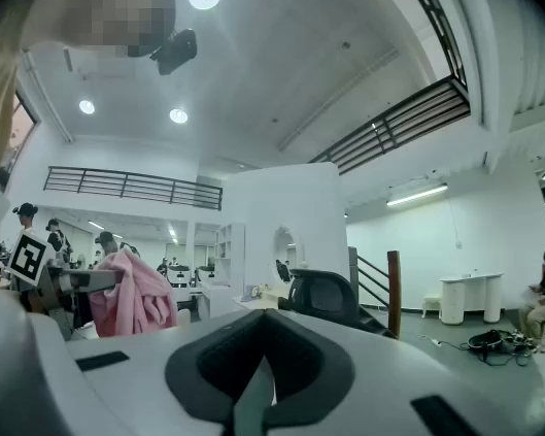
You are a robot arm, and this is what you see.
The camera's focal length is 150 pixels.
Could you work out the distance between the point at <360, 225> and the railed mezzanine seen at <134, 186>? 7.04 m
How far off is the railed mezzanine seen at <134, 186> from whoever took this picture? 4.13 m
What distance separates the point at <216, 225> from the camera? 4.92 m
